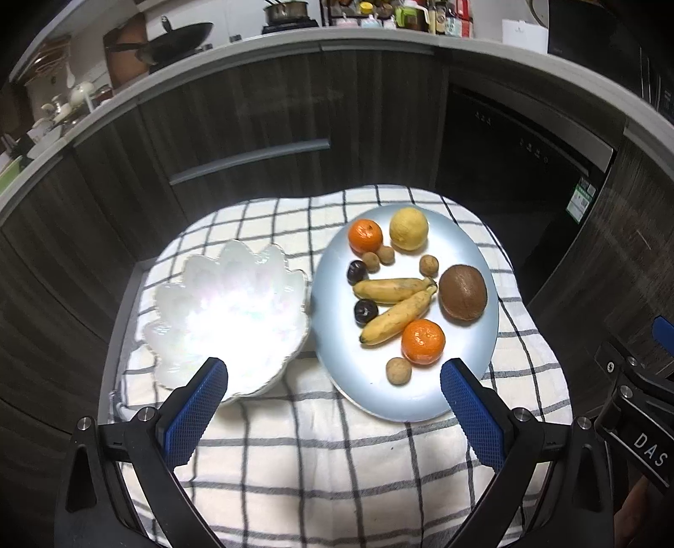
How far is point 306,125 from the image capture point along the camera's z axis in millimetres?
707

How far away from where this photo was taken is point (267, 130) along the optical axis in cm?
69.6

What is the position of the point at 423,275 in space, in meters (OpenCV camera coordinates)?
(0.118, -0.016, 0.328)

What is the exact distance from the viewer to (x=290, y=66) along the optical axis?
0.536 meters

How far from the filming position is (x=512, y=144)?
0.441 metres

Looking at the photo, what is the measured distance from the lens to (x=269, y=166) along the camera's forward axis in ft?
2.627

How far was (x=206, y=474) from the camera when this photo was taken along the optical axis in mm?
191

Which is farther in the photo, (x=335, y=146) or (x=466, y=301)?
(x=335, y=146)

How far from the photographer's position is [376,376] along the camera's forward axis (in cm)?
25.2

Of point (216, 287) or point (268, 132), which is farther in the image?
point (268, 132)

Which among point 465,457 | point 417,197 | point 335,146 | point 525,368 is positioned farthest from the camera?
point 335,146

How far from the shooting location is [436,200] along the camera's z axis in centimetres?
43.2

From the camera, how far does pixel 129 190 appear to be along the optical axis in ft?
2.310

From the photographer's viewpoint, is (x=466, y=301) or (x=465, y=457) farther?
(x=466, y=301)

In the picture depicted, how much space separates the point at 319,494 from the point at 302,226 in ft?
1.208

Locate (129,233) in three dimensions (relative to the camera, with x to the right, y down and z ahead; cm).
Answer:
(-89.4, -23.2, 85.2)

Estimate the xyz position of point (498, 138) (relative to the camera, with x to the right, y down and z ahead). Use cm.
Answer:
(42.1, -37.9, 48.4)

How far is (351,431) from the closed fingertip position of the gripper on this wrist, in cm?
14.1

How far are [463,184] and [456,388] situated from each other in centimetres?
82.4

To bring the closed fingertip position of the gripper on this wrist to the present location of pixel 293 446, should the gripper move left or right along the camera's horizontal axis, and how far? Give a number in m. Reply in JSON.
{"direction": "left", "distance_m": 0.039}

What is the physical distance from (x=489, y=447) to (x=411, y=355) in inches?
7.25

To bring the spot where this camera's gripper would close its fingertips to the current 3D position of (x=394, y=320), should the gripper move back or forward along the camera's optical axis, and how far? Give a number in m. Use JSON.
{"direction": "forward", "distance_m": 0.131}

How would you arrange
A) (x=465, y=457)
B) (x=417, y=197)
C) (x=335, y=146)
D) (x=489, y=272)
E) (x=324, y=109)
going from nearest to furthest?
(x=465, y=457) → (x=489, y=272) → (x=417, y=197) → (x=324, y=109) → (x=335, y=146)

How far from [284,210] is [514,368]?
0.429 m

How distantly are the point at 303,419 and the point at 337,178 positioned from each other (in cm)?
84.0

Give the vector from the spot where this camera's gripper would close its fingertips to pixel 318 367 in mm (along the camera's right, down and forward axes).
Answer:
(-16, 50, 133)

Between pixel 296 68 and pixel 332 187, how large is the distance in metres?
0.462
